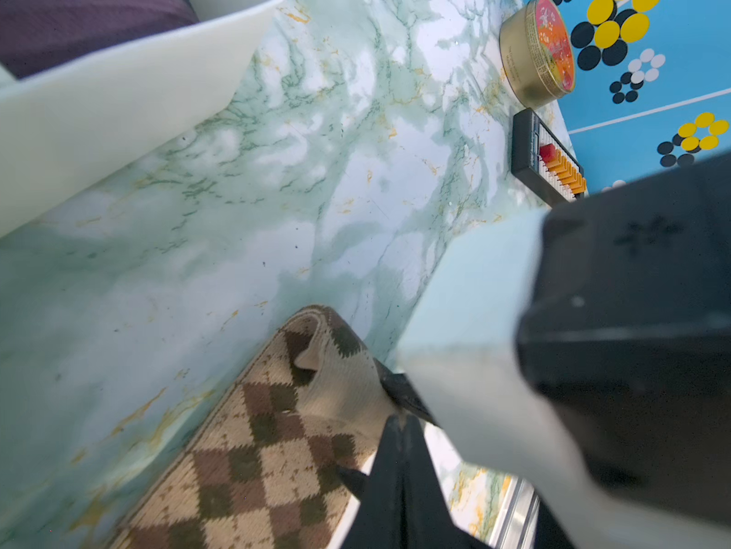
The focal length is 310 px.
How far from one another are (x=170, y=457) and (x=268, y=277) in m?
0.07

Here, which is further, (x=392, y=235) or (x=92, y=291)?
(x=392, y=235)

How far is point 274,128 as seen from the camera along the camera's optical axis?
159 millimetres

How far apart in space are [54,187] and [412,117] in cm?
18.9

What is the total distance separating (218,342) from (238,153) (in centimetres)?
8.1

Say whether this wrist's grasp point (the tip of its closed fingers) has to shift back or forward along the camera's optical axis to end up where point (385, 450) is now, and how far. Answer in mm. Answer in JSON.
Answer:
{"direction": "back", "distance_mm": 19}

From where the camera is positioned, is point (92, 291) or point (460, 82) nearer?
point (92, 291)

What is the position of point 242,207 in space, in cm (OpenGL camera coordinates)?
(-5.6, 3.0, -14.9)

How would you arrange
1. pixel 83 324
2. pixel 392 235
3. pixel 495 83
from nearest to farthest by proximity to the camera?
pixel 83 324 < pixel 392 235 < pixel 495 83

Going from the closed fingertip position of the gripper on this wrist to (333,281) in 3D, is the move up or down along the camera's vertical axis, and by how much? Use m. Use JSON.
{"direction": "up", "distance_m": 0.042}

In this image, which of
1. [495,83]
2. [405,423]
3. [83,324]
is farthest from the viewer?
[495,83]

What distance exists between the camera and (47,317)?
11.4 centimetres

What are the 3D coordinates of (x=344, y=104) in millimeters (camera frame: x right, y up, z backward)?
(-12, 97, -183)

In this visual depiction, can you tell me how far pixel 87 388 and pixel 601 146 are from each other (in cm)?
58.2

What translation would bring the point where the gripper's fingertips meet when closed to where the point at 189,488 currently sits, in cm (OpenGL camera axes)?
(-7.3, -2.7, -2.7)

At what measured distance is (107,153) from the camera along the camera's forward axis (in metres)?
0.11

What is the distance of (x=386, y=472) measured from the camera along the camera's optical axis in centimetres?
7.1

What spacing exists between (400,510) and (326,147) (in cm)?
16.1

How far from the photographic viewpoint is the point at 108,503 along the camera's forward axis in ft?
0.40

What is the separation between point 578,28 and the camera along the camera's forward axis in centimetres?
35.7

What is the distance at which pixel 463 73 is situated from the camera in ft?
0.84

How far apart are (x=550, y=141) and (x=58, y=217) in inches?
15.12

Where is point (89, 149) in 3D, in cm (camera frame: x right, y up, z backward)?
(-8.2, 3.5, -9.9)

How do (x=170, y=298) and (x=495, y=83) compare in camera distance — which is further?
(x=495, y=83)

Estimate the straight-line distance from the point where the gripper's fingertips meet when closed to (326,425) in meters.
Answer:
0.07

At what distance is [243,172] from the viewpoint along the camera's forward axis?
15.0cm

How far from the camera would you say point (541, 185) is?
302 mm
